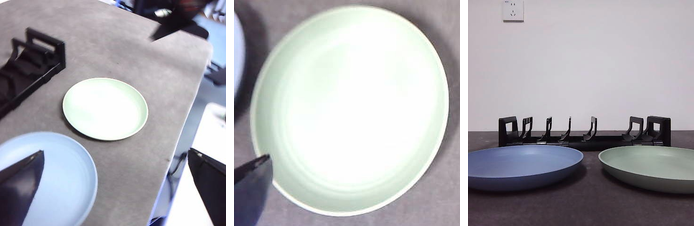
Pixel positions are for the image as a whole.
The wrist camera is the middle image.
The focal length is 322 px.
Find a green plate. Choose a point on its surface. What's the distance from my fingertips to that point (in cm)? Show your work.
Where the fingertips would meet: pixel (392, 179), depth ~ 12.3 cm
Green plate: pixel (349, 109), depth ~ 33.0 cm
Ahead = object depth - fingertip depth = 33.0 - 12.3 = 20.7 cm
Right of the fingertips ~ -4.2 cm
Down from the fingertips ~ -2.2 cm
Distance = sqrt(ahead**2 + right**2 + down**2) = sqrt(20.7**2 + (-4.2)**2 + (-2.2)**2) = 21.2 cm
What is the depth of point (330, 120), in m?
0.333
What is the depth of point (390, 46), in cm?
33.2
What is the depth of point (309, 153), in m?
0.333
